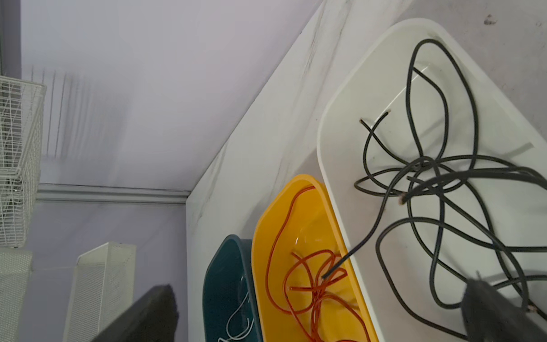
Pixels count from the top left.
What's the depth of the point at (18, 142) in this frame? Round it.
25 inches

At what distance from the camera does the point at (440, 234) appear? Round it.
10 inches

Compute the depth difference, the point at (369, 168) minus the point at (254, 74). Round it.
-10 inches

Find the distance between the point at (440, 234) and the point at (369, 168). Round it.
4 inches

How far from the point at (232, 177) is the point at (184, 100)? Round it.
7 inches

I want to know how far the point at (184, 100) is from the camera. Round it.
25 inches

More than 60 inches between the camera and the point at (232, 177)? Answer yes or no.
No

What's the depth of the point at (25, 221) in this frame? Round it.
24 inches

